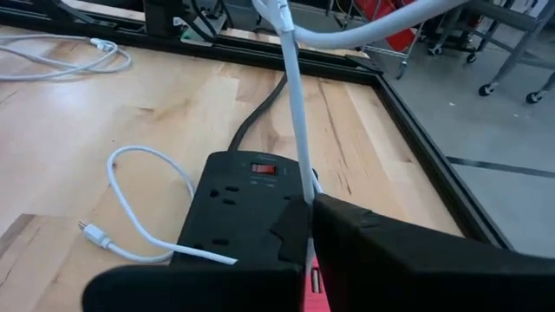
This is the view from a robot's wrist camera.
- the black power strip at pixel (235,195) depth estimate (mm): 206
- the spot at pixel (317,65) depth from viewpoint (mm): 480
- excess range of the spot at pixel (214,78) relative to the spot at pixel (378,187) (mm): 119
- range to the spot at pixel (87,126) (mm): 279
